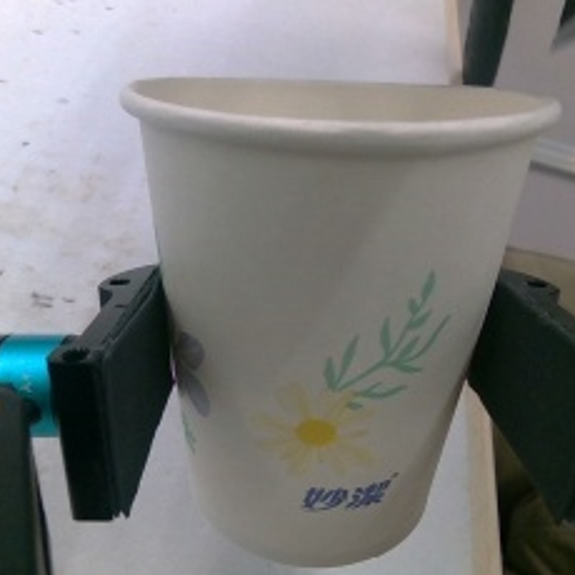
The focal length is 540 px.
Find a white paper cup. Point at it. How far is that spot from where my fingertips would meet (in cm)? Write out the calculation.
Where the fingertips would meet: pixel (319, 335), depth ≈ 11.4 cm
White paper cup: pixel (336, 186), depth ≈ 5.7 cm
Forward = object depth − fingertip depth = 5.7 − 11.4 = -5.7 cm
Right of the fingertips ≈ -0.3 cm
Down from the fingertips ≈ -1.9 cm
Straight-line distance = √(forward² + right² + down²) = √((-5.7)² + (-0.3)² + (-1.9)²) = 6.0 cm
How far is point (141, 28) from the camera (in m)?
0.296
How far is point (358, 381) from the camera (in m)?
0.072
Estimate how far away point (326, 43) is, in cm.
31.2
